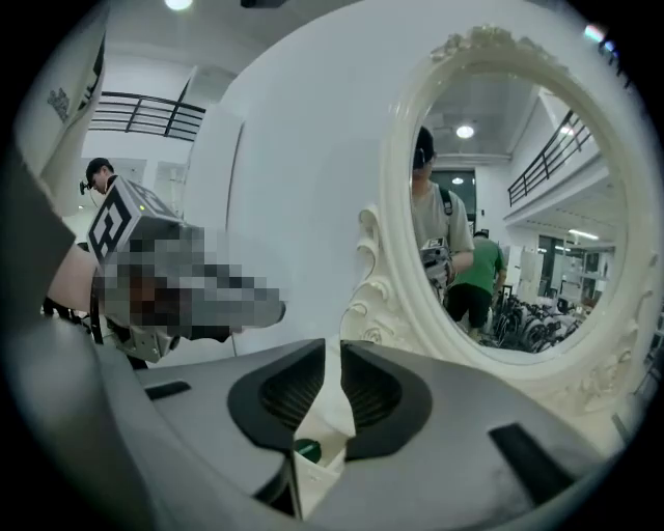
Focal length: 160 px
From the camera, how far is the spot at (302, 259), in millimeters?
Looks like 442 millimeters.

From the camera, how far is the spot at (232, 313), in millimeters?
Looks like 103 millimeters.

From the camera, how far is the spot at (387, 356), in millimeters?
Looks like 75 millimeters.

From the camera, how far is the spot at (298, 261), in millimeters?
Looks like 453 millimeters.

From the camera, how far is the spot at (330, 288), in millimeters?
Looks like 387 millimeters.

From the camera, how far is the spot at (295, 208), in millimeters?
Looks like 449 millimeters.

